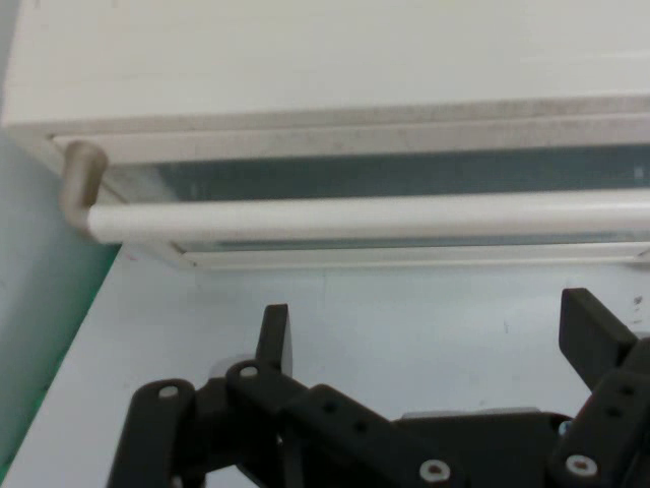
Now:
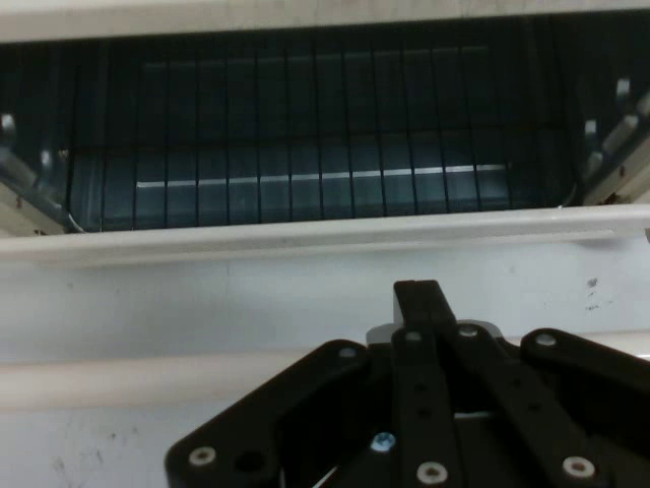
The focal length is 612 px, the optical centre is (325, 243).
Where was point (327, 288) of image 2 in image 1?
[405, 305]
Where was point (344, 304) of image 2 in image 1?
[419, 319]
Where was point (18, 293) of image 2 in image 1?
[158, 301]
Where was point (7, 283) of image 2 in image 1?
[149, 292]
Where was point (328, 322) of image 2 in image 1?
[406, 334]
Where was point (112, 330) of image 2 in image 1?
[231, 333]
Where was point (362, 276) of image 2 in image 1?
[434, 296]
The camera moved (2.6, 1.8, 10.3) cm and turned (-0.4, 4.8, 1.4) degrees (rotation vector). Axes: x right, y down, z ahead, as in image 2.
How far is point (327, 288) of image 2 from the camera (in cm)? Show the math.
Same point in image 1: (405, 305)
Lens distortion: small
Without the rotation = (405, 305) rotated by (0.4, -4.8, -1.4) degrees = (355, 299)
Shift in x = 355 − 327 = 28 px
Pixels from centre = 355 − 325 = 30 px
Depth = (focal length × move right − pixels from centre × move ahead) ÷ shift = (612 × 2.6 − 30 × 10.3) ÷ 28 = (1591.2 − 309) ÷ 28 = 1282.2 ÷ 28 = 45.8 cm
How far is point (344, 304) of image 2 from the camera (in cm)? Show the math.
Same point in image 1: (419, 319)
Lens distortion: small
Without the rotation = (419, 319) rotated by (0.4, -4.8, -1.4) degrees = (369, 312)
Shift in x = 369 − 344 = 25 px
Pixels from centre = 369 − 325 = 44 px
Depth = (focal length × move right − pixels from centre × move ahead) ÷ shift = (612 × 2.6 − 44 × 10.3) ÷ 25 = (1591.2 − 453.2) ÷ 25 = 1138 ÷ 25 = 45.5 cm
